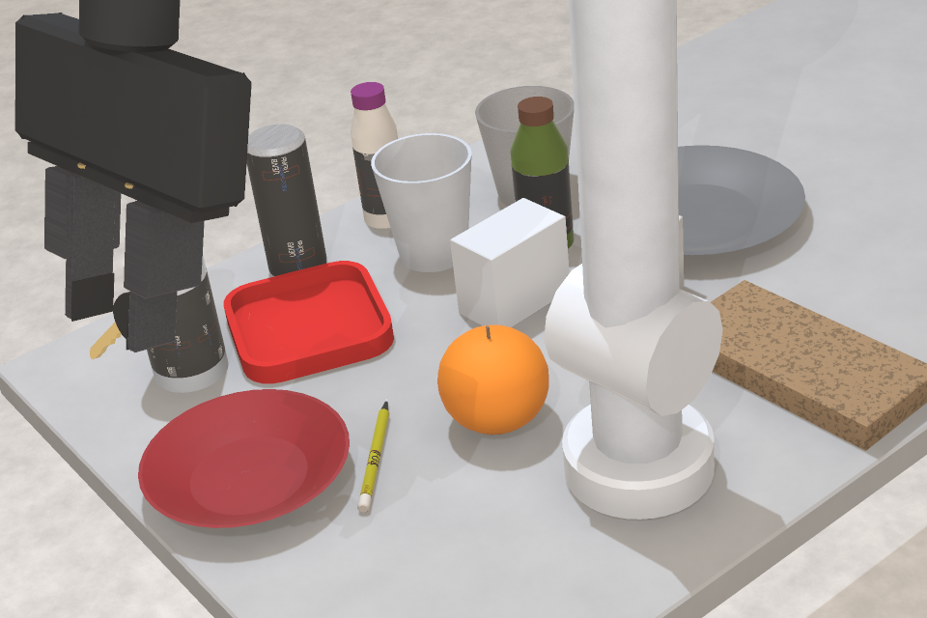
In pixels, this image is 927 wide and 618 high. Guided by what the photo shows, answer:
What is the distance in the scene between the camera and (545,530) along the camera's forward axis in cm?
104.9

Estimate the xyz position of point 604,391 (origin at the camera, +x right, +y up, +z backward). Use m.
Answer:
(0.095, -0.056, -1.019)

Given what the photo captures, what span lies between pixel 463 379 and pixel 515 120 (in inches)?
15.94

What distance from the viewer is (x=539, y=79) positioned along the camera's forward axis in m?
3.617

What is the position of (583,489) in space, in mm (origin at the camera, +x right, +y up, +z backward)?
(84, -125, -1053)

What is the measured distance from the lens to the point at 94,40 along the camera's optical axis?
25.05 inches

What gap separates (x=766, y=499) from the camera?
3.454 ft

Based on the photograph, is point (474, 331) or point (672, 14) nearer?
point (672, 14)

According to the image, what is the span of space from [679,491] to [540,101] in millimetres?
399

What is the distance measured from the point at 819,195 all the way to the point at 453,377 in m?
0.454

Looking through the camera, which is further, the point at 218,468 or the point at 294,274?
the point at 294,274

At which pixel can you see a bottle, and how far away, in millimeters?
[368,142], 1353 millimeters

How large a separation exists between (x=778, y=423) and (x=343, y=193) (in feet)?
7.292

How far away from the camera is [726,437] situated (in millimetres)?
1111

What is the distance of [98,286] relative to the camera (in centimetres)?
71.1

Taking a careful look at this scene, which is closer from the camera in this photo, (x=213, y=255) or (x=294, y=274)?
(x=294, y=274)

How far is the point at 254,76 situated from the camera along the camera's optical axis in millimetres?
3790

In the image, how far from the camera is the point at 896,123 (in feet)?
4.824

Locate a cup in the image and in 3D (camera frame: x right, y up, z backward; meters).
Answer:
(425, 202), at (-0.032, 0.090, -1.282)
